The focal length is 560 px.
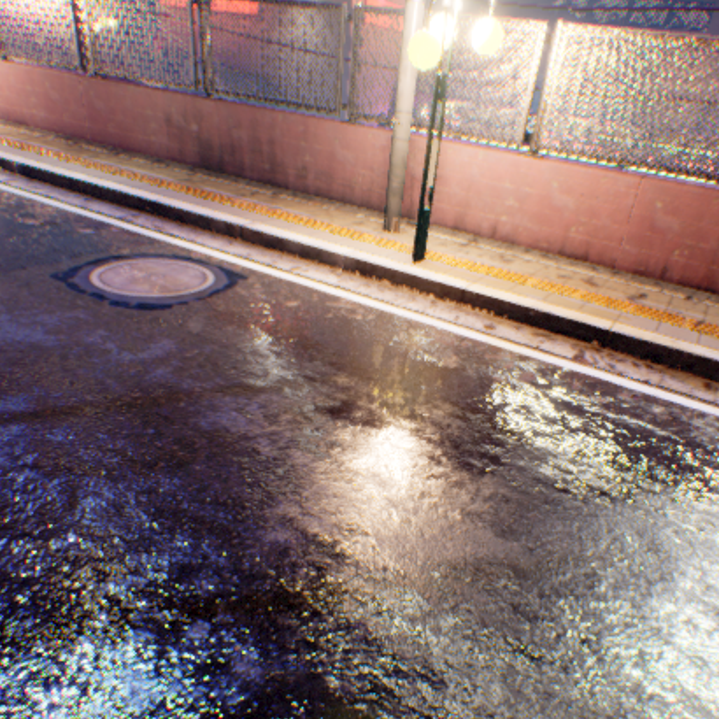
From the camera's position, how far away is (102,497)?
105 inches

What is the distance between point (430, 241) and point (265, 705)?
5862mm

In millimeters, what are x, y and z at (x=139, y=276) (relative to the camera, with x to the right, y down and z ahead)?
(-1996, -726, 5444)

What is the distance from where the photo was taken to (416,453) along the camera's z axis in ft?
10.4

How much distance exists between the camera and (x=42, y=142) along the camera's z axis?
1026 centimetres

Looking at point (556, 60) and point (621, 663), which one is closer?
point (621, 663)

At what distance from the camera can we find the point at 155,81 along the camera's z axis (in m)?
9.28

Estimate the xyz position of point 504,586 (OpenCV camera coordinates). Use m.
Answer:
(0.63, 0.99, 2.30)

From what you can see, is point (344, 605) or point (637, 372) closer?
point (344, 605)

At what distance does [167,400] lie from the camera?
3.49m

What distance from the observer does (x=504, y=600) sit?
223cm

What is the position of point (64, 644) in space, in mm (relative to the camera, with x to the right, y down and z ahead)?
(-1030, 1004, 1946)

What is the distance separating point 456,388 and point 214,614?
2.37m

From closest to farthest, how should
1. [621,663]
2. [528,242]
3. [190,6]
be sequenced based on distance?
[621,663] → [528,242] → [190,6]

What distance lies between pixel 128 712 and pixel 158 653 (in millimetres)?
220

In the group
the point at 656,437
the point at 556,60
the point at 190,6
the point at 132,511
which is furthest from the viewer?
the point at 190,6

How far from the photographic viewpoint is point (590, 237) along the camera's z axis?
644 cm

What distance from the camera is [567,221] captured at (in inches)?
257

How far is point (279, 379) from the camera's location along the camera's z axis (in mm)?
3853

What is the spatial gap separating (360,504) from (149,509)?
977 mm

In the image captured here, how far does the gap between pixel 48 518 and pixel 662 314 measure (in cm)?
513

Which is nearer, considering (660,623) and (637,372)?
(660,623)

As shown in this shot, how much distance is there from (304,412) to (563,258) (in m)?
4.47
